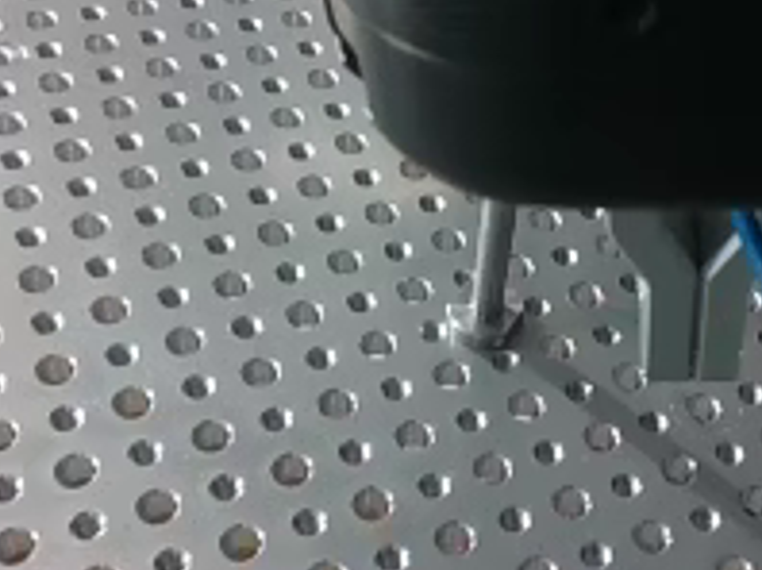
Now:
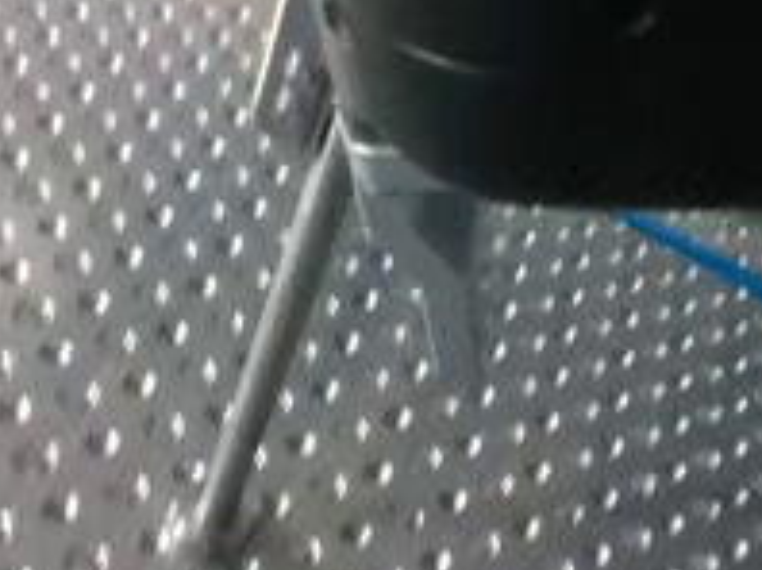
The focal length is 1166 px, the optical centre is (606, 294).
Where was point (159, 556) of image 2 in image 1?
[439, 343]
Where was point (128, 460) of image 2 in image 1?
[419, 263]
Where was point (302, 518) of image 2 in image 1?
[559, 319]
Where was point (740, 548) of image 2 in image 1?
out of view
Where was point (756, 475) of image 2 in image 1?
out of view
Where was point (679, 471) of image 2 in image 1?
out of view
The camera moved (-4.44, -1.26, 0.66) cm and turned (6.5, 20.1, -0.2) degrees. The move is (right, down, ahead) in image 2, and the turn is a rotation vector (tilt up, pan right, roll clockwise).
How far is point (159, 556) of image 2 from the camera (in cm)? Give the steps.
In image 1: (439, 343)
Lens distortion: small
Without the rotation = (439, 343) rotated by (-6.5, -20.1, 0.2) degrees = (-27, 491)
Parallax in x = -27 - 159 = -186 px
Pixels from centre = -27 - 606 = -633 px
Depth = (focal length * move right - pixels from centre * move ahead) / parallax = (1166 * (-4.44) - (-633) * 0.66) / (-186) = (-5177.04 - (-417.78)) / (-186) = -4759.26 / (-186) = 25.6 cm
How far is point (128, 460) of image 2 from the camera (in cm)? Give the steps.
In image 1: (419, 263)
Lens distortion: small
Without the rotation = (419, 263) rotated by (-6.5, -20.1, 0.2) degrees = (-48, 400)
Parallax in x = -48 - 128 = -176 px
Pixels from centre = -48 - 606 = -654 px
Depth = (focal length * move right - pixels from centre * move ahead) / parallax = (1166 * (-4.44) - (-654) * 0.66) / (-176) = (-5177.04 - (-431.64)) / (-176) = -4745.4 / (-176) = 27.0 cm
